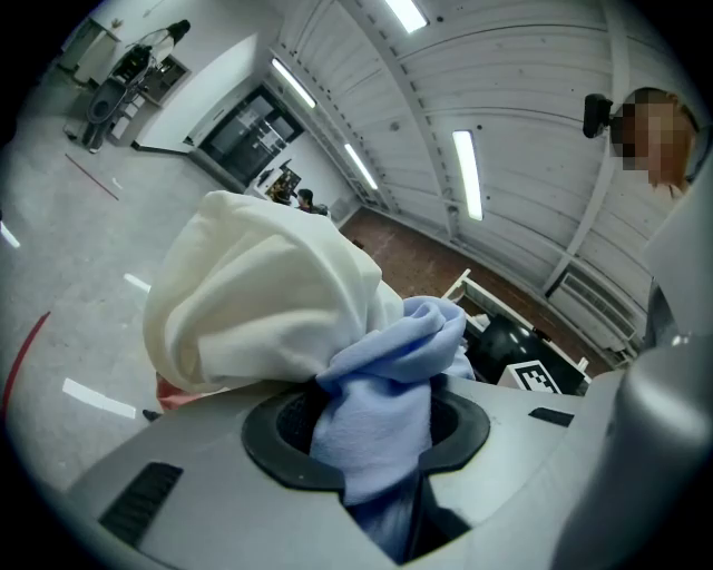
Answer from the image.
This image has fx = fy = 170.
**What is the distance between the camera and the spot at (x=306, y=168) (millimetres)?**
4048 millimetres

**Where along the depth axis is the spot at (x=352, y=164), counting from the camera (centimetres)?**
390.0 centimetres

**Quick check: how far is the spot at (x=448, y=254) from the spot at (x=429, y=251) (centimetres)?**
42.8 centimetres

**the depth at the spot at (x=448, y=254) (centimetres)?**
326.3 centimetres

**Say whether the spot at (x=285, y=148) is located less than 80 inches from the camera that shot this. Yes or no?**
No

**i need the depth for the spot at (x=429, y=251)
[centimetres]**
353.7 centimetres

